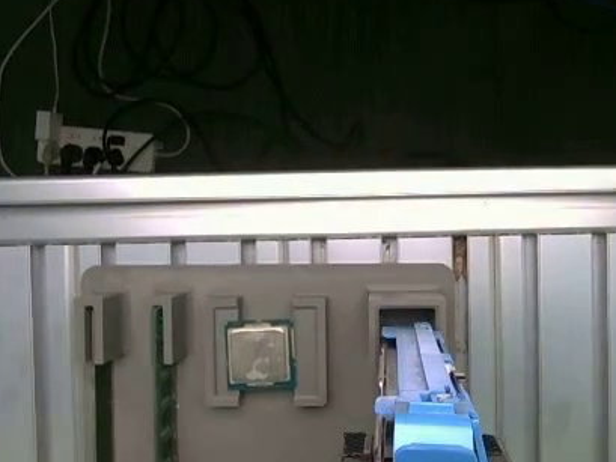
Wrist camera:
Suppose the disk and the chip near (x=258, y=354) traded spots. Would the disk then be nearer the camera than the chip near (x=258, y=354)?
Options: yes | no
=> no
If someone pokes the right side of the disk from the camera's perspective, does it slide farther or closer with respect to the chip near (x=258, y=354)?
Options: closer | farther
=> closer
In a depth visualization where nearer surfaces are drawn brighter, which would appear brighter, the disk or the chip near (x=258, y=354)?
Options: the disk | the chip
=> the disk
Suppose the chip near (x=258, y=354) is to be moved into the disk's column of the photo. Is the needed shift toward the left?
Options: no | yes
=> no
